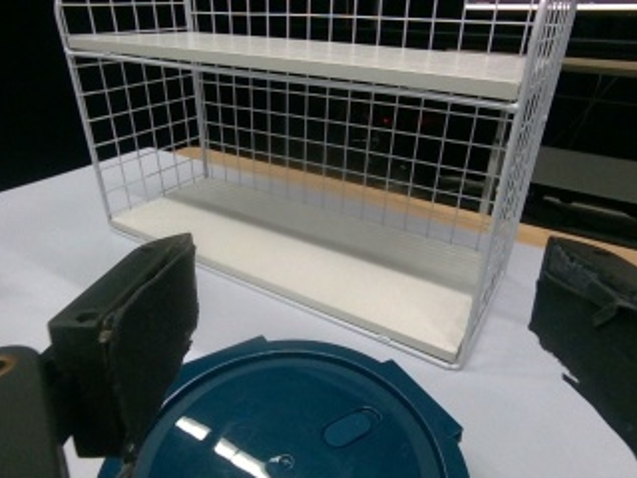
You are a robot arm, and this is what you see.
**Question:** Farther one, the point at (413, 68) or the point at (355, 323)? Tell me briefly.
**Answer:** I'd go with the point at (355, 323).

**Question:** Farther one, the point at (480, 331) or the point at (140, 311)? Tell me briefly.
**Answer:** I'd go with the point at (480, 331).

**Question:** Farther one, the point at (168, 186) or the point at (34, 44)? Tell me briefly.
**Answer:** I'd go with the point at (34, 44).

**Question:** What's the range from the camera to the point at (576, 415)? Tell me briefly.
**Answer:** Close to 280 millimeters.

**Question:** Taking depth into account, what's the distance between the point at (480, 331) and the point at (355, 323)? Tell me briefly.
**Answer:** Around 103 millimeters, point to point.

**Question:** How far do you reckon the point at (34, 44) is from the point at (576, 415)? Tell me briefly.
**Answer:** That's roughly 916 millimeters.

